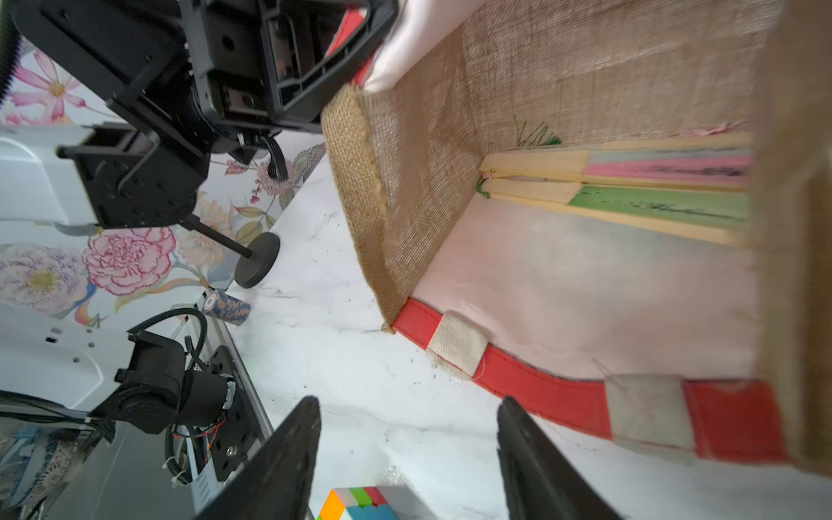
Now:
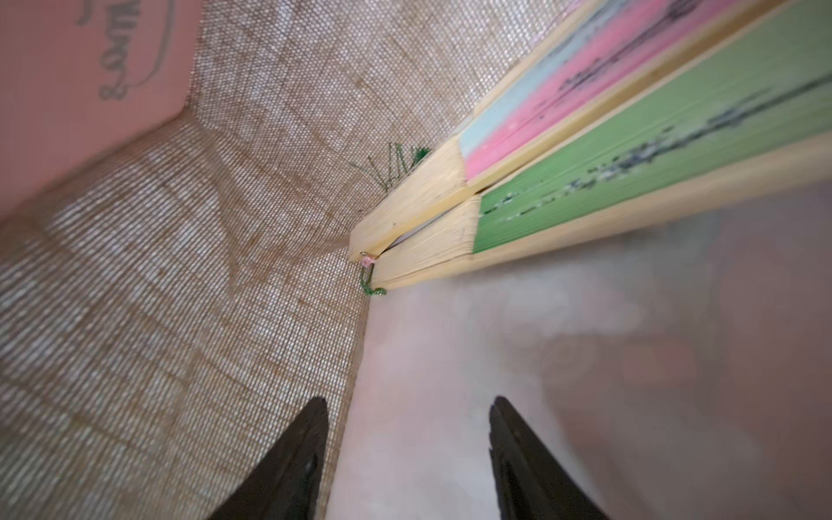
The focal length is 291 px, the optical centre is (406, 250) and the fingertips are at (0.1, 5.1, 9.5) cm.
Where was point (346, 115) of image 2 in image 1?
[537, 90]
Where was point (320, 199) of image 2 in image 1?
[476, 119]
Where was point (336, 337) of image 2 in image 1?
[455, 198]
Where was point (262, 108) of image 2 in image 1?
[496, 47]
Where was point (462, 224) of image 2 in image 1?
[567, 190]
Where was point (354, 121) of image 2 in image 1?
[537, 96]
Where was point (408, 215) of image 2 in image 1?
[537, 169]
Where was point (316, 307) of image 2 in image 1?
[455, 176]
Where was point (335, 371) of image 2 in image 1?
[450, 214]
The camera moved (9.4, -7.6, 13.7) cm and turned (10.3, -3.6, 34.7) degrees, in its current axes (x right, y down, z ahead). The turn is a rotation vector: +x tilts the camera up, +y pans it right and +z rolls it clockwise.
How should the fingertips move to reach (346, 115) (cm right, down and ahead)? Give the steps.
Match in image 1: (537, 90)
Lens distortion: small, but non-square pixels can throw off triangulation
Depth by eye ≈ 18.3 cm
Right of the camera ≈ -3.8 cm
Down from the camera ≈ -7.9 cm
Offset = (right, down, depth) − fingertips = (-3.8, -7.9, 18.3) − (0.1, 5.1, 9.5) = (-3.9, -13.0, 8.8) cm
Between the fingers? no
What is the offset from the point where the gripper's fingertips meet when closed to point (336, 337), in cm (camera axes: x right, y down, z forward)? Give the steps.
Match in image 1: (455, 198)
Lens distortion: small
With the camera's turn undone = (455, 198) rotated by (-10.3, 3.6, -34.7) degrees = (449, 224)
Shift in x = 449 − 336 = 113 px
Pixels from centre = 449 − 406 = 43 px
Depth = (focal length × move right − pixels from centre × move ahead) ÷ shift = (291 × 9.4 − 43 × 13.7) ÷ 113 = (2735.4 − 589.1) ÷ 113 = 2146.3 ÷ 113 = 19.0 cm
Right of the camera ≈ -4.6 cm
Down from the camera ≈ 5.3 cm
Offset = (right, down, depth) − fingertips = (-4.6, 5.3, 19.0) − (0.1, 5.1, 9.5) = (-4.7, 0.2, 9.5) cm
Between the fingers? no
